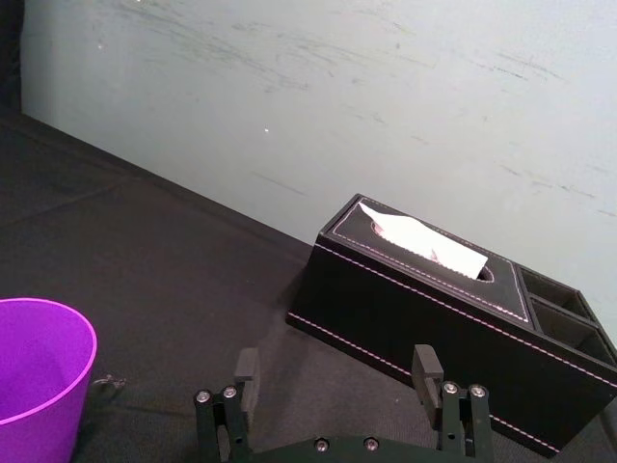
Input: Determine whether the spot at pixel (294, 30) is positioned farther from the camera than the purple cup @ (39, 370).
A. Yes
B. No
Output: A
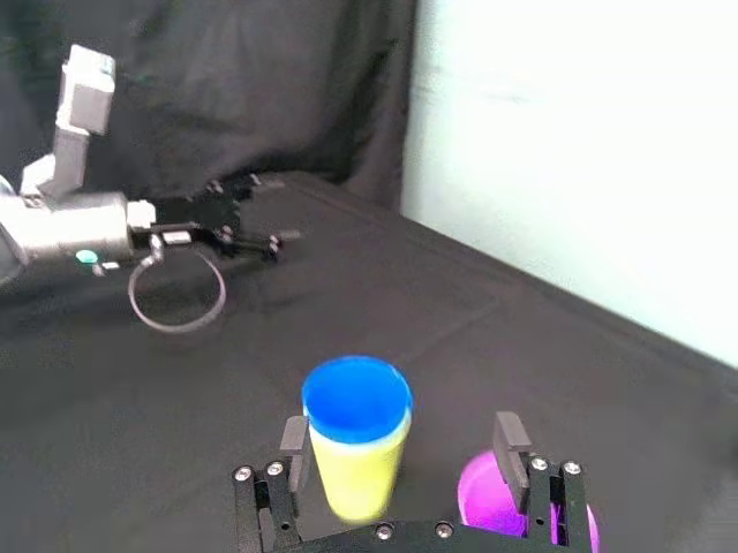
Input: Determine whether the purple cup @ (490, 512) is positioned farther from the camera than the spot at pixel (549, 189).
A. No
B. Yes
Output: A
